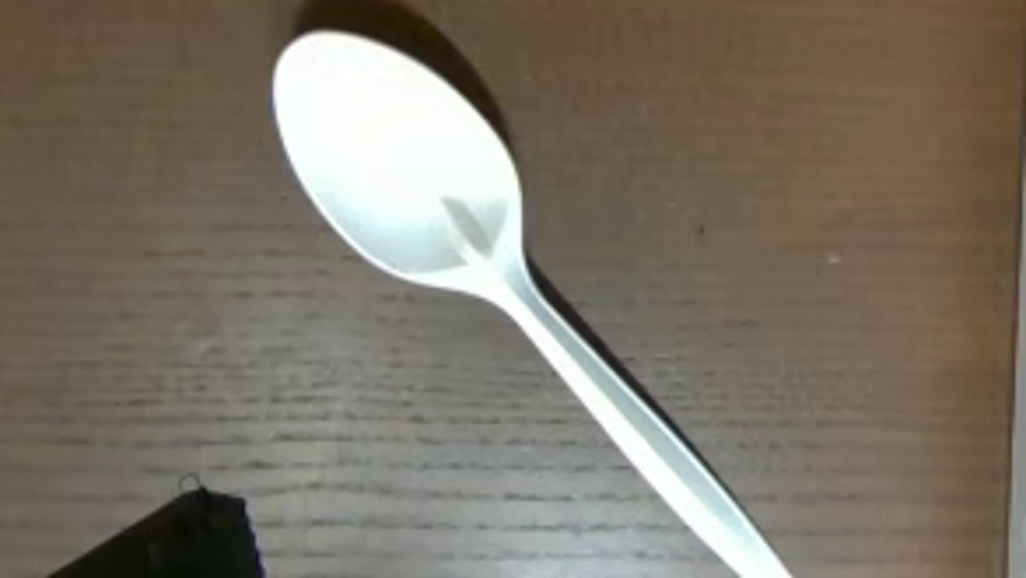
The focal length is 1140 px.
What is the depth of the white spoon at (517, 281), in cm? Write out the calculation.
Physical size ≈ 14.1 cm
Edges: (288, 52), (734, 498)
Size in pixels = √((734 − 288)² + (498 − 52)²) = 631 px
Distance from the camera = focal length × physical size ÷ size in pixels = 1140 × 14.1 ÷ 631 = 25.5 cm
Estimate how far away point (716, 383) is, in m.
0.261
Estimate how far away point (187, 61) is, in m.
0.230
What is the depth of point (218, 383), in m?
0.241
